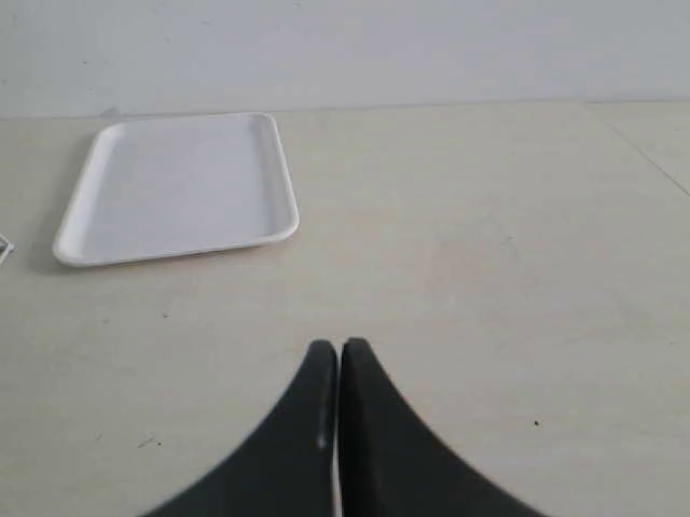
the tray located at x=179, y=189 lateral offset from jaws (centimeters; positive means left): 15.3
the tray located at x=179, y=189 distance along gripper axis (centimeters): 39.7
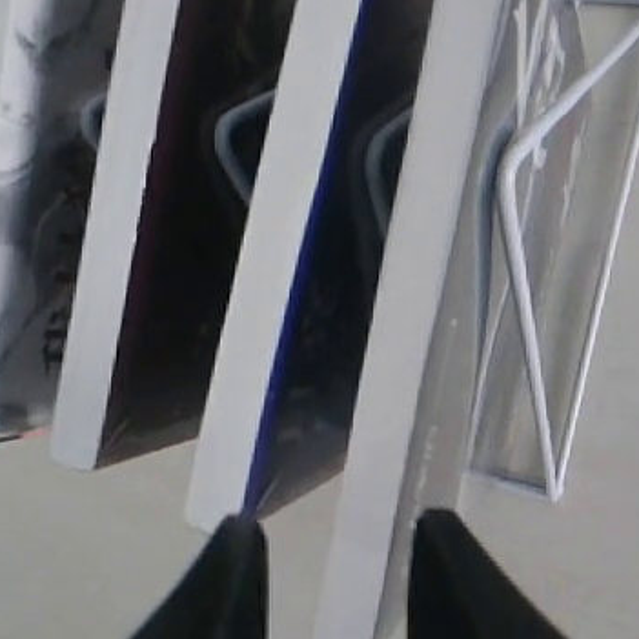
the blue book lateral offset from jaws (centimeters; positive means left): 1.1
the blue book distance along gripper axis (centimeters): 5.4
